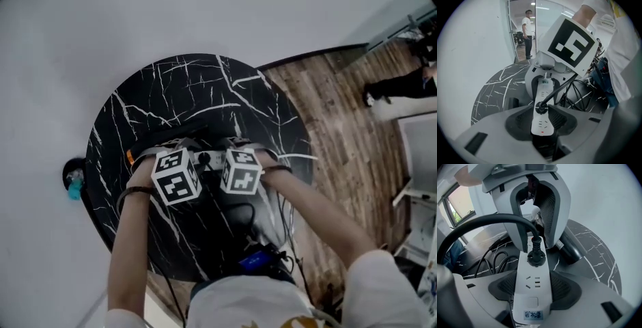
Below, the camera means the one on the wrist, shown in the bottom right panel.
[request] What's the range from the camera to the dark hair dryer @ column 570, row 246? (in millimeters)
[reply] around 100 mm
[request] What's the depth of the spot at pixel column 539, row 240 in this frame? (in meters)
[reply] around 0.065 m
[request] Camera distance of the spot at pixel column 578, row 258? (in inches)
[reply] around 3.5 in
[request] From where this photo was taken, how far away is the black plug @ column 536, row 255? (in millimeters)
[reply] around 71 mm
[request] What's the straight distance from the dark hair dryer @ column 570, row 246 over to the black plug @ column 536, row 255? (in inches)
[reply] around 2.9 in
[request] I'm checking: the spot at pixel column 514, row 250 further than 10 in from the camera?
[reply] no
